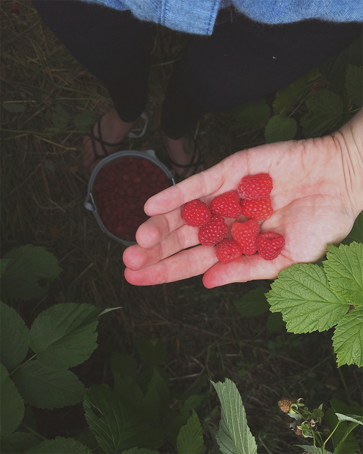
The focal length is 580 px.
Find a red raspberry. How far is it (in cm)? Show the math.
Pixel: (246, 235)
Edge pixels: (244, 222), (249, 254)
Apparent span = sqrt((249 - 244)^2 + (254 - 222)^2) = 32 px
Real span: about 2.6 cm
Distance from the camera = focal length * real span / apparent span = 580 * 2.6 / 32 = 47.1 cm
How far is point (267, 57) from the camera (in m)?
0.431
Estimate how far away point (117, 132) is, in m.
0.584
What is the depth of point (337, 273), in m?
0.415
